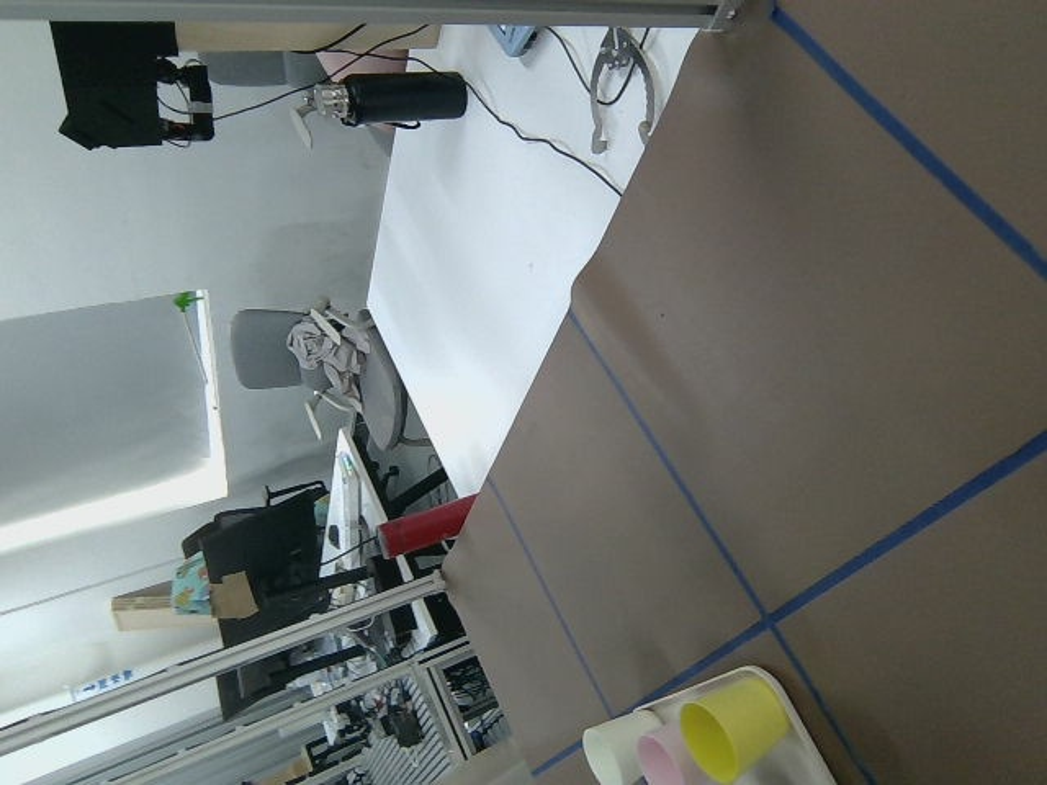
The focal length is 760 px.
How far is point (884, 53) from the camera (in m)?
0.49
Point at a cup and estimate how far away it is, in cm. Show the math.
Position in the image: (732, 726)
Opposite edges: (691, 751), (780, 707)
Size in the image = √((780 - 691)² + (751 - 707)²) = 99 px
Real size ≈ 9.4 cm
Distance = focal length · real size / size in the image = 760 · 9.4 / 99 = 72.2 cm
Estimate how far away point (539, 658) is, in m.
1.18
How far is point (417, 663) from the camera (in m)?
1.95
